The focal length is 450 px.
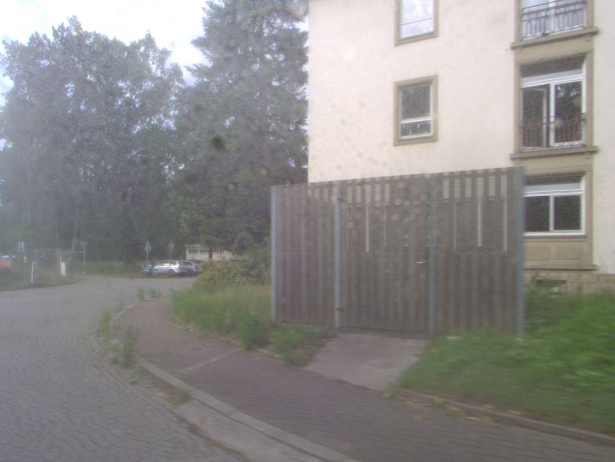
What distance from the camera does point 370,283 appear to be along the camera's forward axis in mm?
7559

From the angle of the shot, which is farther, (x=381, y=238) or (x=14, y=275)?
(x=14, y=275)

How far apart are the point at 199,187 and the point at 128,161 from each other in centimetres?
2677

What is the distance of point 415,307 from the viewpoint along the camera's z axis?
23.8 ft

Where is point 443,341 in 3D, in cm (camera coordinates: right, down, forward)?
(201, 158, 685)

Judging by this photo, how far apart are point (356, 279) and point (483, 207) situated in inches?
87.5

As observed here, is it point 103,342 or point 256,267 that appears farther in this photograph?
point 256,267

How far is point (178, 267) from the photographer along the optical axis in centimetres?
4207

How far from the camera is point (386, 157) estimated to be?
17.3 m

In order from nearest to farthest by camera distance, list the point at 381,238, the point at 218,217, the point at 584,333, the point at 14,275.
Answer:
the point at 584,333, the point at 381,238, the point at 218,217, the point at 14,275

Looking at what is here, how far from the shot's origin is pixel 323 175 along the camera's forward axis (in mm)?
18273

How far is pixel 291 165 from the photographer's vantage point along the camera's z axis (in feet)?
76.3

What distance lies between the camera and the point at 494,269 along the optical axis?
23.1 ft

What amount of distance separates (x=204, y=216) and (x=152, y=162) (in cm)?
2947

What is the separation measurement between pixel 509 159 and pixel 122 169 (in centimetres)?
3229

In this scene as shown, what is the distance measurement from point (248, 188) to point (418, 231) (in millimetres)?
11584

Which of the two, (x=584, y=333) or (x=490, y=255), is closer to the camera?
(x=584, y=333)

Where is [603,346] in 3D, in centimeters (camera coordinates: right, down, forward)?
(319, 121, 512)

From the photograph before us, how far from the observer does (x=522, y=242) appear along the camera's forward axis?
6.87 m

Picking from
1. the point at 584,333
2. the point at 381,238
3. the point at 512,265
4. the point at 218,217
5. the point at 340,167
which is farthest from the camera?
the point at 218,217

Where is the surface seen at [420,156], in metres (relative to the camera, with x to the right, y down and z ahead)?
(4.02, -2.54, 16.88)

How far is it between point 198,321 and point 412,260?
440 centimetres

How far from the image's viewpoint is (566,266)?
14850 millimetres
